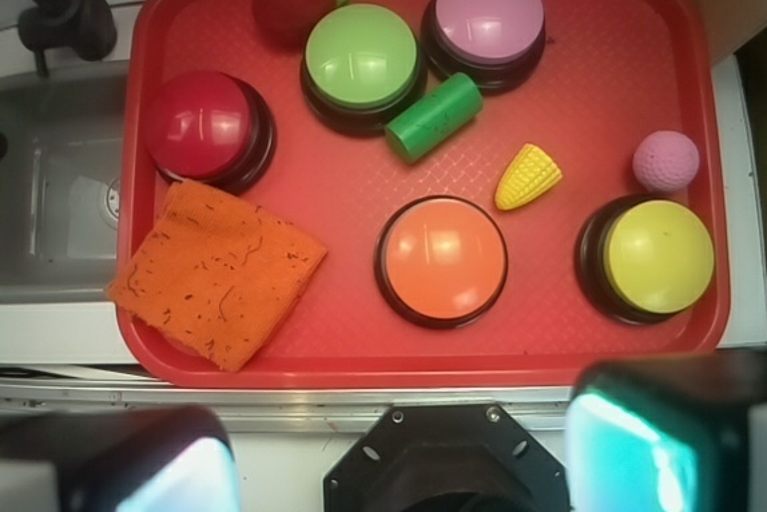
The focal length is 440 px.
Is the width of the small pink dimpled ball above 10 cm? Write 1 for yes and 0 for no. 0
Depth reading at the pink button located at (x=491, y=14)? 27.6 cm
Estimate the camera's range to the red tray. 30.7 cm
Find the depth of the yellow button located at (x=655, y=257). 26.8 cm
